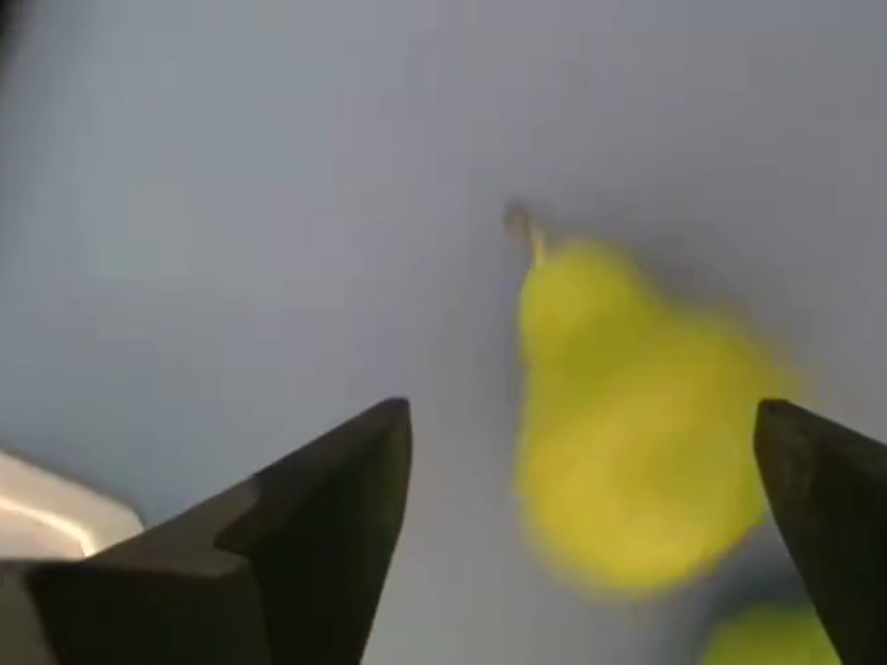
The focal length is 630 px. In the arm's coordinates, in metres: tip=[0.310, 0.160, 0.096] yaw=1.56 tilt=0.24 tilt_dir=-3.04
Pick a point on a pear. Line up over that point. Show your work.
Pear: at (628, 423)
Where the gripper would land: (583, 385)
Offset right in the image ≈ 0.009 m
Offset up in the image ≈ -0.008 m
Image right, in the arm's axes = (cos(yaw), sin(yaw)) = (cos(1.56), sin(1.56)) = (0.011, 1.000)
Image up, in the arm's axes = (-sin(yaw), cos(yaw)) = (-1.000, 0.011)
Move = offset right * image right + offset up * image up = 0.009 * (0.011, 1.000) + (-0.008) * (-1.000, 0.011) = (0.008, 0.009) m
Goal = tip + move = (0.310, 0.160) + (0.008, 0.009) = (0.318, 0.169) m
Distance to move = sqrt(0.008^2 + 0.009^2) = 0.012 m
Already lined up (within 0.02 m)? 0.012 < 0.02, so yes
